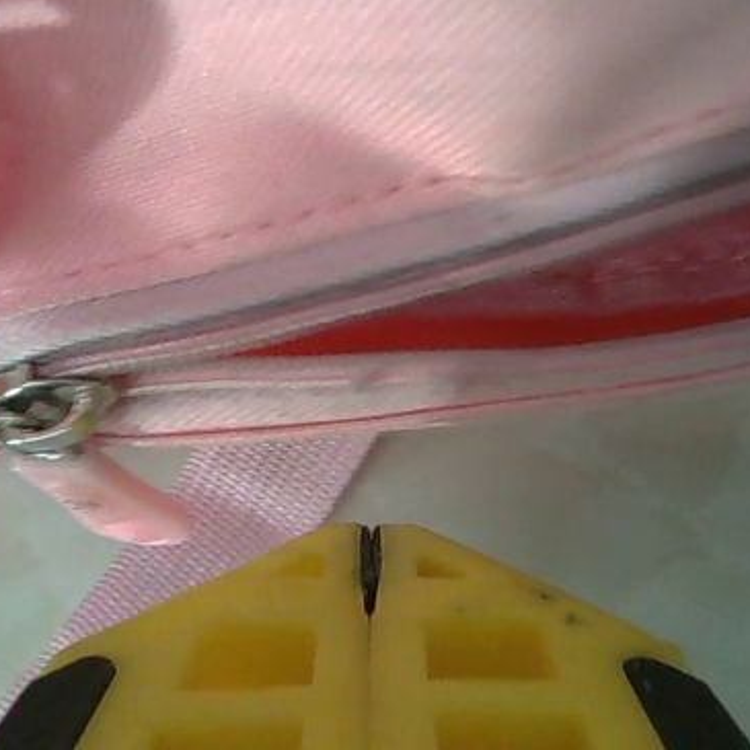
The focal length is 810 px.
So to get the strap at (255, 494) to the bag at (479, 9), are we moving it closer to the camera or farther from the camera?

closer

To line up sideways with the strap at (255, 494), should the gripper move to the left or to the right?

left

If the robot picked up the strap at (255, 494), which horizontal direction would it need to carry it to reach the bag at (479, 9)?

right

